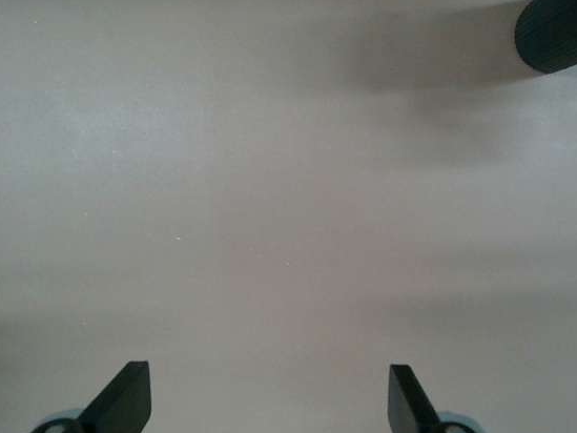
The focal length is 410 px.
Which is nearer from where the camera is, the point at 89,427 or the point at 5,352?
the point at 89,427

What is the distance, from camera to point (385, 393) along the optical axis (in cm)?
57.6

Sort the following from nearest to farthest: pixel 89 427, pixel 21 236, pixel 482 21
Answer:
1. pixel 89 427
2. pixel 482 21
3. pixel 21 236

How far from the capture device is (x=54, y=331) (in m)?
0.590

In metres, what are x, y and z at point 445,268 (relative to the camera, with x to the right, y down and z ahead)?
(0.215, 0.071, 0.549)

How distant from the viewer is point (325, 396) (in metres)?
0.581

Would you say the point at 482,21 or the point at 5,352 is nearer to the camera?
the point at 482,21

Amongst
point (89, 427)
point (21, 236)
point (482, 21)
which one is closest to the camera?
point (89, 427)

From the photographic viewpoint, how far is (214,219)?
55.7cm

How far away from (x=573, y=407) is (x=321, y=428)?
14.41 inches

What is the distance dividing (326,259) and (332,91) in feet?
0.726

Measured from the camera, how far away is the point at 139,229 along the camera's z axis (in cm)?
56.5

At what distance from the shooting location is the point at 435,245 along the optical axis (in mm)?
546

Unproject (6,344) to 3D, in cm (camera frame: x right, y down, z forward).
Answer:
(-41.2, 18.7, 59.7)

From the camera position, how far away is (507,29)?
508 millimetres

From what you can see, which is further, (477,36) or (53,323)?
(53,323)

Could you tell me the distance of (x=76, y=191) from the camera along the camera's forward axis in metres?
0.563

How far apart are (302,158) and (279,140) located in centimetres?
3.8

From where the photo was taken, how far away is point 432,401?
1.882 ft

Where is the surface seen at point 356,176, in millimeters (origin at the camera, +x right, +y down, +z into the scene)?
(91, -54, 540)

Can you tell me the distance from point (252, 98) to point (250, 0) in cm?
12.1

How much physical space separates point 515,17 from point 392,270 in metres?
0.358

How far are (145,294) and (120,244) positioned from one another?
0.079 metres
